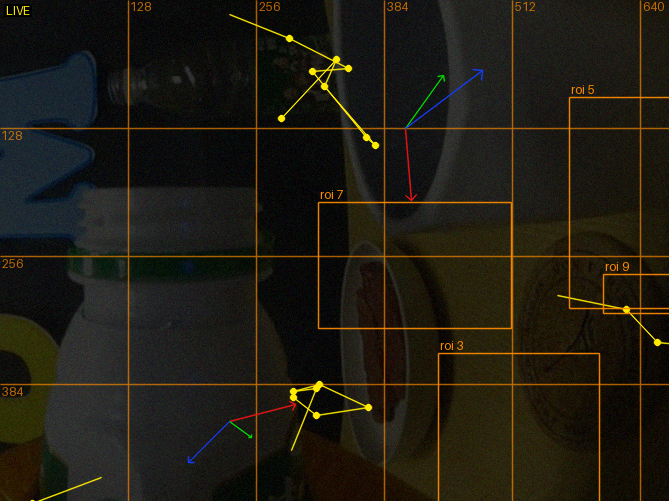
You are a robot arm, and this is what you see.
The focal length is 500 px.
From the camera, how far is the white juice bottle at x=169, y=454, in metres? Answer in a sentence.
The camera is separated from the white juice bottle at x=169, y=454 by 0.077 meters.
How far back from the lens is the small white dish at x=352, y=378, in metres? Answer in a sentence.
The small white dish at x=352, y=378 appears at a camera distance of 0.399 meters.
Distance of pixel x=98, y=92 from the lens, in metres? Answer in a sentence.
Relative to the camera, pixel x=98, y=92 sits at a depth of 0.656 meters.
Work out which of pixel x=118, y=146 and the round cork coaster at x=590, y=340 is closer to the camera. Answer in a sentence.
Of pixel x=118, y=146 and the round cork coaster at x=590, y=340, nearest the camera position is the round cork coaster at x=590, y=340.
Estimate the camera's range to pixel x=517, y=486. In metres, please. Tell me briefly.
The z-distance from the camera to pixel x=517, y=486 is 0.208 meters.
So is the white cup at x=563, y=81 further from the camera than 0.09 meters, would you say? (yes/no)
No.
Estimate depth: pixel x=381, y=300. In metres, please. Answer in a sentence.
From where the picture was taken, pixel x=381, y=300 is about 0.355 meters away.
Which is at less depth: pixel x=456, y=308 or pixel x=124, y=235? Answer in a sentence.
When pixel x=456, y=308 and pixel x=124, y=235 are compared by distance to the camera, the closer is pixel x=124, y=235.
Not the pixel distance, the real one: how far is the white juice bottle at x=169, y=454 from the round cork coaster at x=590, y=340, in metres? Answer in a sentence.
Taking depth into account, the white juice bottle at x=169, y=454 and the round cork coaster at x=590, y=340 are 0.145 meters apart.
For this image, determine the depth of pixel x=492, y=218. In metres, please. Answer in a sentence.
Relative to the camera, pixel x=492, y=218 sits at a depth of 0.083 meters.
